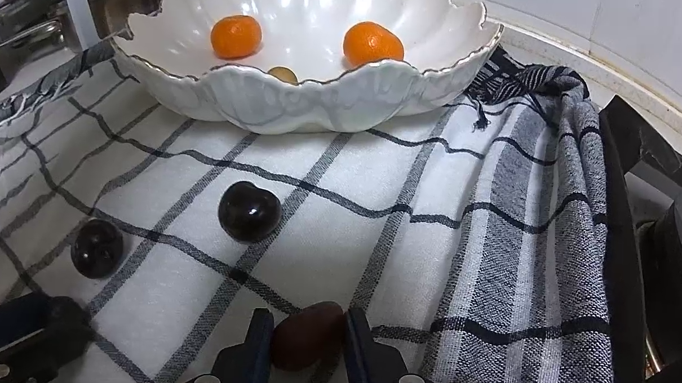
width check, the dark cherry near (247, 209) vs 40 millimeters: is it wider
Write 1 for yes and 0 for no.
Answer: 0
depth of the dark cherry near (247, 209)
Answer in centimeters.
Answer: Roughly 15 centimeters.
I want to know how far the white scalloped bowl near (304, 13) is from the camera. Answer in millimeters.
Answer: Roughly 311 millimeters.
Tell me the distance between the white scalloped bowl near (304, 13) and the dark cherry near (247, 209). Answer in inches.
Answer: Roughly 10 inches.
